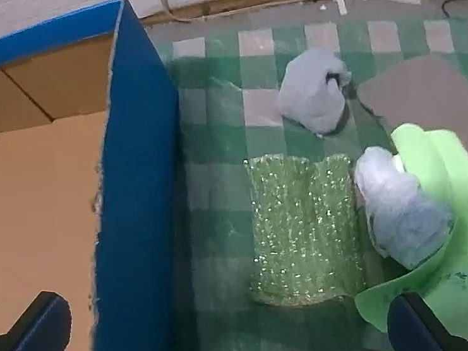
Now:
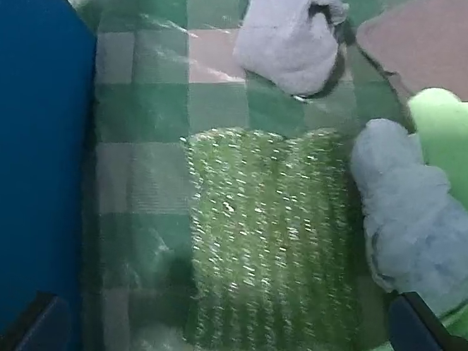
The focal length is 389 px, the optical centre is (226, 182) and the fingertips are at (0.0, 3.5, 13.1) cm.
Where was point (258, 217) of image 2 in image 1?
[297, 209]
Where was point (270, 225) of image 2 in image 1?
[304, 214]
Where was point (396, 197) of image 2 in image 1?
[384, 191]
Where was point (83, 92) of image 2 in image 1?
[173, 128]
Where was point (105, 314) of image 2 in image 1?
[194, 275]
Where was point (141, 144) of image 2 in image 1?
[217, 165]
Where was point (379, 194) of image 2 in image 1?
[373, 190]
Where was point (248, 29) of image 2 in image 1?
[285, 89]
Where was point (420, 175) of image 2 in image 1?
[400, 177]
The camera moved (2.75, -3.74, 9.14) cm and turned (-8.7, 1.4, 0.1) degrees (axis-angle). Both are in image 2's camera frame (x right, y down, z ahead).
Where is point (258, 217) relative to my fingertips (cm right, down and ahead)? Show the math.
In image 1: (297, 209)
Lens distortion: small
Corrected for the turn = (297, 209) rotated by (8.7, -1.4, -0.1) degrees = (287, 150)
Disparity in y = 150 - 217 = -67 px
Pixels from centre = 150 - 182 = -32 px
Depth = (focal length × move down - pixels from centre × move ahead) / disparity = (389 × (-3.74) - (-32) × 9.14) / (-67) = (-1454.86 - (-292.48)) / (-67) = -1162.38 / (-67) = 17.3 cm
Right of the camera = (x - centre x) × depth / focal length = (258 - 226) × 17.3 / 389 = 1.4 cm
Down from the camera = (y - centre y) × depth / focal length = (217 - 182) × 17.3 / 389 = 1.6 cm
From the fingertips = (right, down, depth) - fingertips = (1.4, 1.6, 17.3) - (0.0, 3.5, 13.1) = (1.4, -1.9, 4.2) cm
If I closed now, would that point be between the fingertips? no
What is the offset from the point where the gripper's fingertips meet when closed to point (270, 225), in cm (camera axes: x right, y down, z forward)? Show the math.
In image 1: (304, 214)
Lens distortion: small
Corrected for the turn = (304, 214) rotated by (8.7, -1.4, -0.1) degrees = (294, 155)
Disparity in y = 155 - 225 = -70 px
Pixels from centre = 155 - 182 = -27 px
Depth = (focal length × move down - pixels from centre × move ahead) / disparity = (389 × (-3.74) - (-27) × 9.14) / (-70) = (-1454.86 - (-246.78)) / (-70) = -1208.08 / (-70) = 17.3 cm
Right of the camera = (x - centre x) × depth / focal length = (270 - 226) × 17.3 / 389 = 2.0 cm
Down from the camera = (y - centre y) × depth / focal length = (225 - 182) × 17.3 / 389 = 1.9 cm
From the fingertips = (right, down, depth) - fingertips = (2.0, 1.9, 17.3) - (0.0, 3.5, 13.1) = (2.0, -1.6, 4.2) cm
If I closed now, would that point be between the fingertips? no
